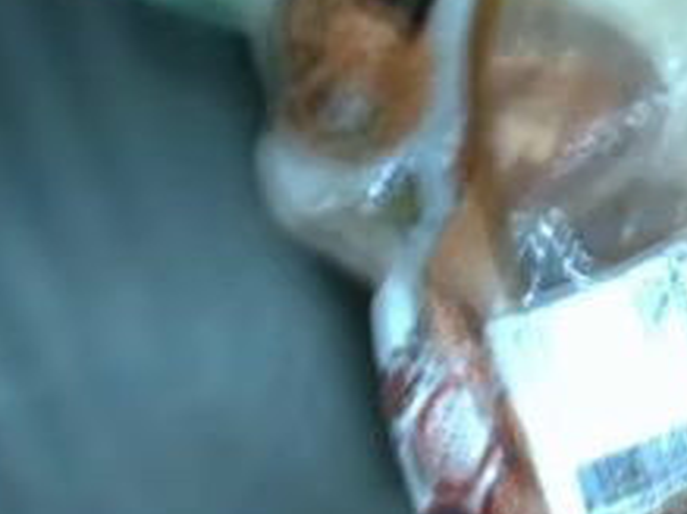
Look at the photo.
Could you estimate how far point (174,465) is from the camera? Reply in plain English.
Approximately 0.224 m.

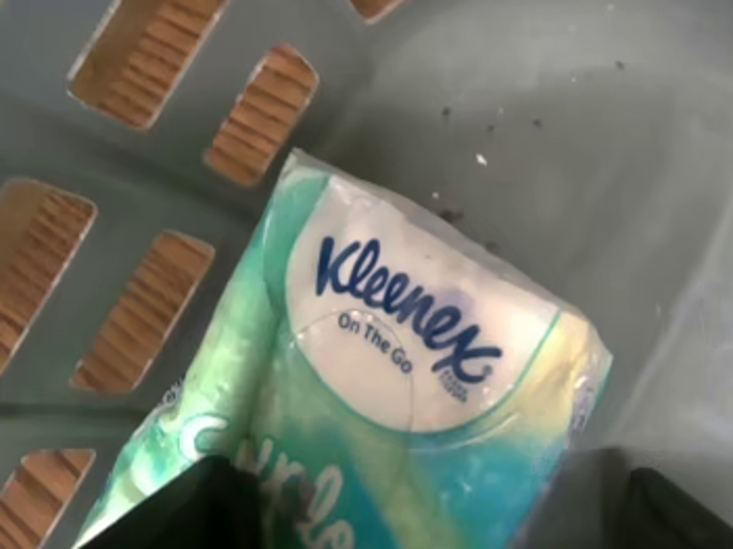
Could you estimate how far point (86,385) is from the camera? Reply in plain English.
Approximately 0.103 m.

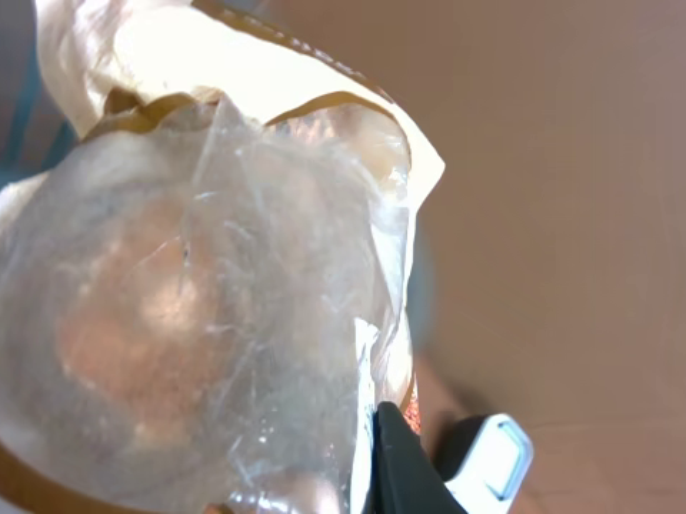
Could you estimate how far point (496,36) is from the camera? Reply in plain English.
Approximately 0.427 m.

